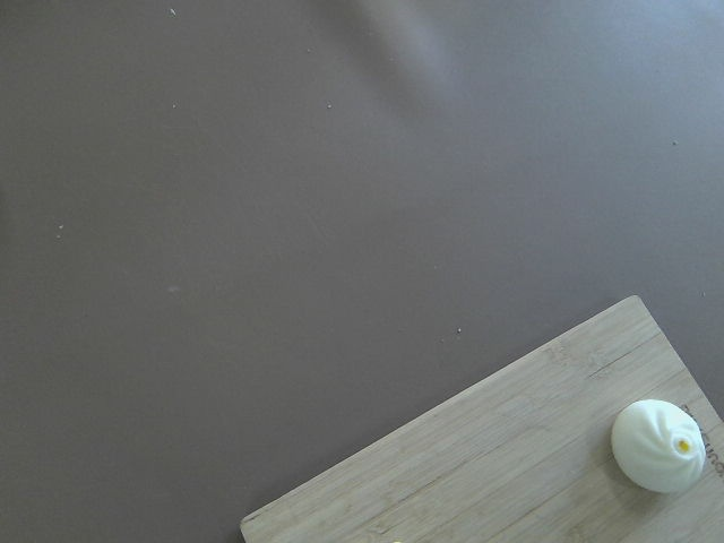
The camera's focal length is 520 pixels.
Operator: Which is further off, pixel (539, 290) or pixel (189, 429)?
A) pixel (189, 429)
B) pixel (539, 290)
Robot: B
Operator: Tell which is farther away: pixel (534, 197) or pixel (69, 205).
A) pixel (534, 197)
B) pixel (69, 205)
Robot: A
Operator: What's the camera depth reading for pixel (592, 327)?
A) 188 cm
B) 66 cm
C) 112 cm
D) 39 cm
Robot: D
